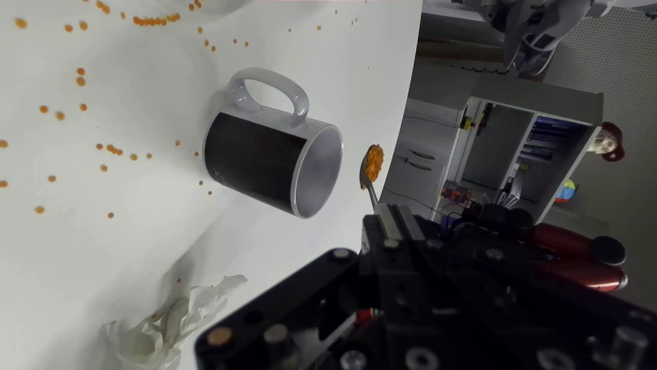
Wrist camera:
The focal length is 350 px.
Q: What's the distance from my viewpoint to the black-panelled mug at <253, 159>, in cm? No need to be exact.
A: 29
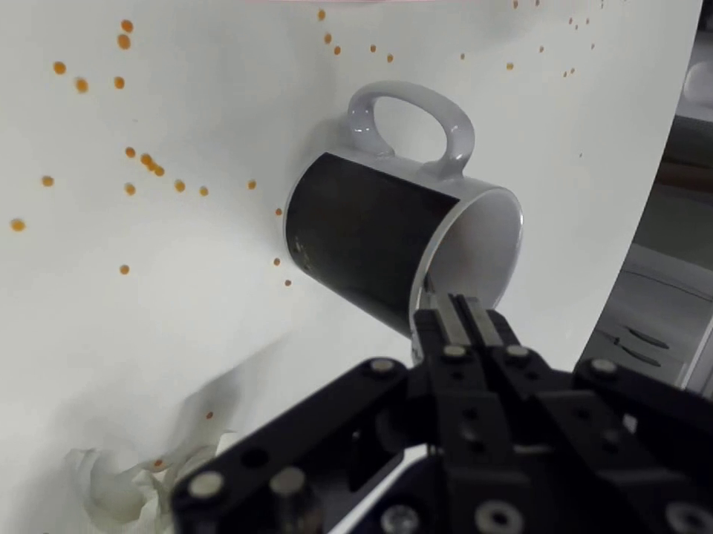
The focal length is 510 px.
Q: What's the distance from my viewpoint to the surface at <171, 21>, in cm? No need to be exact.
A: 20
